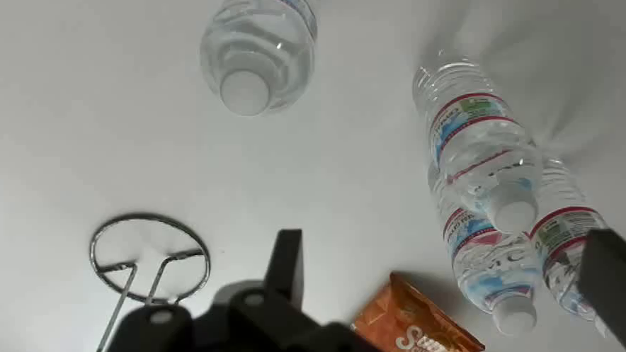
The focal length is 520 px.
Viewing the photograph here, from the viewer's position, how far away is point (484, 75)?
0.43 m

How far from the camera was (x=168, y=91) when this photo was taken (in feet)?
1.57

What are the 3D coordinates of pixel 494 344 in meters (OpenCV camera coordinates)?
(0.235, 0.218, 0.654)

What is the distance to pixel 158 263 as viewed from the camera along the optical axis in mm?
590

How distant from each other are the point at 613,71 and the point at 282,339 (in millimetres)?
474

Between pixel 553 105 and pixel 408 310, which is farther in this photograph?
pixel 408 310

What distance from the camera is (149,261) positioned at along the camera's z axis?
58.9cm

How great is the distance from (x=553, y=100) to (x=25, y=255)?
57.6 cm

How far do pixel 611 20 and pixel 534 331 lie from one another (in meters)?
0.39

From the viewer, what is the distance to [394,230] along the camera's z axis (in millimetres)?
560

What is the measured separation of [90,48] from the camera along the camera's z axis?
46.0cm

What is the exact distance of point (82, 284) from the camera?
2.015 ft

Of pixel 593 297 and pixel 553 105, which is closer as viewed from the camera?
pixel 593 297

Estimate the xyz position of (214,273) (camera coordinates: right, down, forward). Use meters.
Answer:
(-0.111, 0.110, 0.596)

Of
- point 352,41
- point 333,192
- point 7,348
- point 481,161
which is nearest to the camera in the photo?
point 481,161

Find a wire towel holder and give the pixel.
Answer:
[149,217]

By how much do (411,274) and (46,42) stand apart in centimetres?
42.9

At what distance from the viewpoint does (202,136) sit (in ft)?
1.65
